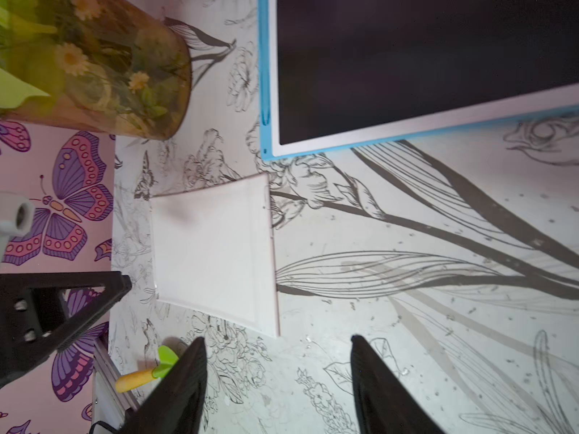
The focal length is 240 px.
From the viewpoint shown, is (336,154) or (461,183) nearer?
(461,183)

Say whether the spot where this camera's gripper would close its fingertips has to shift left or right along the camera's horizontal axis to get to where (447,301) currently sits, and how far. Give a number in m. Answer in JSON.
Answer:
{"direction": "right", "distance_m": 0.107}

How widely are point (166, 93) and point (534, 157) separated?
1.152 feet

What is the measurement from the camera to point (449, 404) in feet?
0.549

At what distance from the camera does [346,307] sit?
0.206 m

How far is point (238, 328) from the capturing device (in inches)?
11.24

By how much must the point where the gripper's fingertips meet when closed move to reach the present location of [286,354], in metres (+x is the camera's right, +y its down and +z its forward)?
(0.001, 0.079, 0.149)

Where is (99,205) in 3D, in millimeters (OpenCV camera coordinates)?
(-444, -24, 546)

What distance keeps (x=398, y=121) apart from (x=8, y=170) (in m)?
0.642

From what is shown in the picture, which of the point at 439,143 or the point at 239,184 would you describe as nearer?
the point at 439,143

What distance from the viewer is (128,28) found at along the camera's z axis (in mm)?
258

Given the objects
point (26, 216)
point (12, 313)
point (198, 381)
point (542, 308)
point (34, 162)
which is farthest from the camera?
point (34, 162)

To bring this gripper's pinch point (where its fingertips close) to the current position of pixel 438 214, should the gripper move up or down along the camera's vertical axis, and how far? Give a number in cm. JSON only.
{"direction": "up", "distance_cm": 5.1}

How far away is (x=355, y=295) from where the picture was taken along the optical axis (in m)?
0.201

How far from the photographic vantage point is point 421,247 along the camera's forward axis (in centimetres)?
17.2

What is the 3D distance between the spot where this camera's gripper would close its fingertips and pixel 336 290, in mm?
123

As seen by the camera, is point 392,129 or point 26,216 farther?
point 26,216

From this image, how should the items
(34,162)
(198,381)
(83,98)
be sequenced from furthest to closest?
(34,162) > (83,98) > (198,381)

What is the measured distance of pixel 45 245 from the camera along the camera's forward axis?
48.1cm

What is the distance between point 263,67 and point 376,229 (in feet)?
0.598

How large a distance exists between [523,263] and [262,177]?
0.667 feet

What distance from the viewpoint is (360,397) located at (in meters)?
0.088

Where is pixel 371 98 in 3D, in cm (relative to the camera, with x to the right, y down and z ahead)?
(6.1, -8.3, 18.5)

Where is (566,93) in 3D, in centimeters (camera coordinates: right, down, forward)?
(14.1, -5.9, 13.0)

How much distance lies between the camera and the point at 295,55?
221 mm

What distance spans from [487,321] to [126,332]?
585 millimetres

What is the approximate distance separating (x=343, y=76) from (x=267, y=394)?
29.6 centimetres
